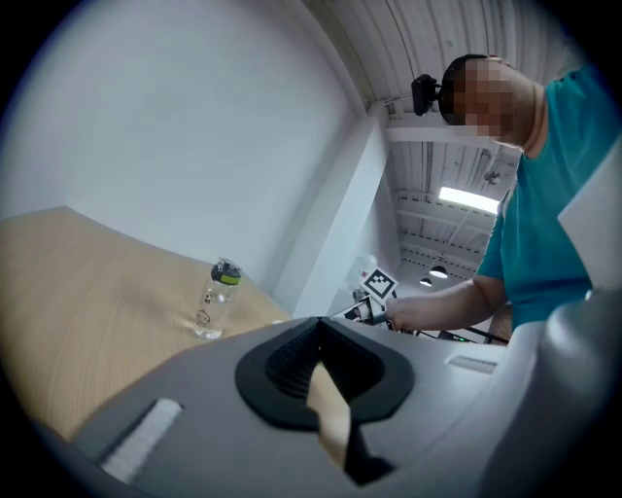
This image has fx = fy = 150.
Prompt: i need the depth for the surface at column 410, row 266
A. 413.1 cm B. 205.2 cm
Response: A

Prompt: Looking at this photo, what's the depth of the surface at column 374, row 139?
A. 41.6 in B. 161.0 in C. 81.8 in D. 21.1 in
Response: A

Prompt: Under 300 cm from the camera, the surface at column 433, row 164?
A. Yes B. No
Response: A

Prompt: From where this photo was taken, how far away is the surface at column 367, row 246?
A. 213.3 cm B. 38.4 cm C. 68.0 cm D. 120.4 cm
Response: A

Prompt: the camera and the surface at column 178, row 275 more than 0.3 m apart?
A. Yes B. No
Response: A

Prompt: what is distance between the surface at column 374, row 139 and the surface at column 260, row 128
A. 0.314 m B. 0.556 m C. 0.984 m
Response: C

